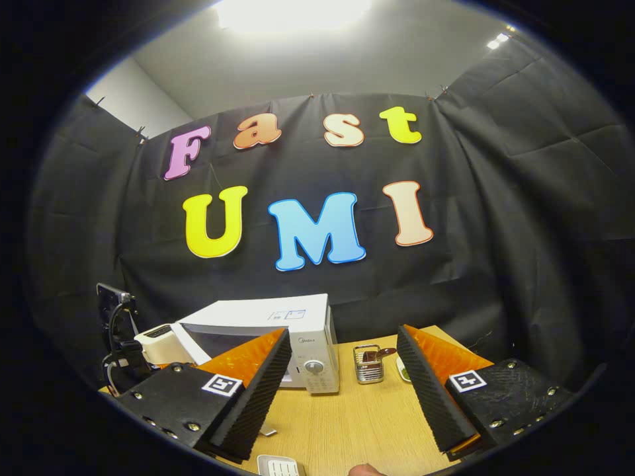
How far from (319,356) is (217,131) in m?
1.145

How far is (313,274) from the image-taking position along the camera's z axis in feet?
2.514

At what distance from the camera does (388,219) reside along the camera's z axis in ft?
2.555

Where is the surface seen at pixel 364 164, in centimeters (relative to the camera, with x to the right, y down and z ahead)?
(18.6, -34.5, 81.7)

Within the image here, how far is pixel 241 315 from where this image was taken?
505 mm

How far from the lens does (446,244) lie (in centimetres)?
74.0

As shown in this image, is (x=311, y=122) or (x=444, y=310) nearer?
(x=444, y=310)

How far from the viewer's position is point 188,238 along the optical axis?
2.617 feet

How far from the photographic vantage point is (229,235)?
0.791 meters

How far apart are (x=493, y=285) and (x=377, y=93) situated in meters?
1.237

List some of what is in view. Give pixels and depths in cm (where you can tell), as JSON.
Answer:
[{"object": "wire holder", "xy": [368, 363]}, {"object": "white ridged tray", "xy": [277, 467]}, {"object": "microwave", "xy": [307, 330], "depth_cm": 38.3}]

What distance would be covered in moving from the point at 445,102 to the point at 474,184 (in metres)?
0.571

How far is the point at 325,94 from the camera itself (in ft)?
2.930

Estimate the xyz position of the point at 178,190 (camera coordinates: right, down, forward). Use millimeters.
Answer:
(-669, -254, 834)

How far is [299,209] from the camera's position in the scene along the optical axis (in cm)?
80.2

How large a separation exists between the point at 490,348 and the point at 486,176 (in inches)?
33.59
